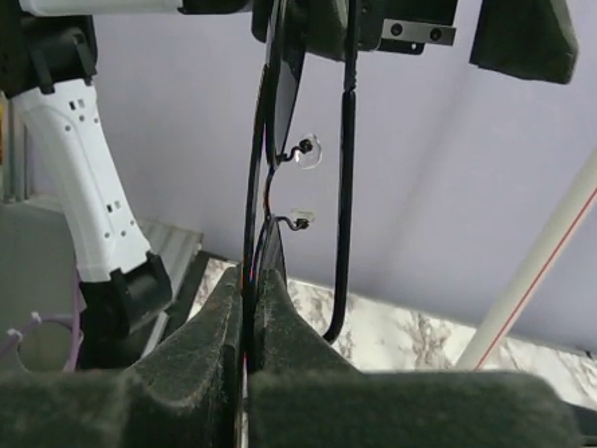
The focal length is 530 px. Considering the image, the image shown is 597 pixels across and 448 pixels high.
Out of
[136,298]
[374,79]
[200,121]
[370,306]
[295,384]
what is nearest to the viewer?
[295,384]

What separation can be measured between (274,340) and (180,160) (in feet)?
2.413

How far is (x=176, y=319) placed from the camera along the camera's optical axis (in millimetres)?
706

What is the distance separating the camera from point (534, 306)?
899 millimetres

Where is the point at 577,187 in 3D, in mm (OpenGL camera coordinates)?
(233, 31, -445)

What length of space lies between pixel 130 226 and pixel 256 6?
0.357 meters

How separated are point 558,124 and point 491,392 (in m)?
0.787

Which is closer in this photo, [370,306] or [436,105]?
[436,105]

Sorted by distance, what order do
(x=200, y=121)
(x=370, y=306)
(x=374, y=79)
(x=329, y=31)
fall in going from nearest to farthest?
(x=329, y=31) < (x=374, y=79) < (x=200, y=121) < (x=370, y=306)

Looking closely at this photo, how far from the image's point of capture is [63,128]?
481mm

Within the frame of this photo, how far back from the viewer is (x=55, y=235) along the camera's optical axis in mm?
762

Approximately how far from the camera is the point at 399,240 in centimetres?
84.3

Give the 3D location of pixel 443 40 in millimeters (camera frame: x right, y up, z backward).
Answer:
(70, 89, -254)

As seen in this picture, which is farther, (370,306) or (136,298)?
(370,306)

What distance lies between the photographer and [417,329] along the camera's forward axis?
81.9 cm

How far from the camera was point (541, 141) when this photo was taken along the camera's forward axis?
739mm

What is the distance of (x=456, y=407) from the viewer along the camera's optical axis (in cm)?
3.2

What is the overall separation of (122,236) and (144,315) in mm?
85

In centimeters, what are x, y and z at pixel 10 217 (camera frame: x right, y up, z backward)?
(-43.2, 0.9, -76.8)

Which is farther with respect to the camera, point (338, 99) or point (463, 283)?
point (463, 283)

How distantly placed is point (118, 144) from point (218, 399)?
2.640ft

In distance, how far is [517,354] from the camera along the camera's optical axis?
0.835m

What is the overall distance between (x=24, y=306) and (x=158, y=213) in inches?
10.48
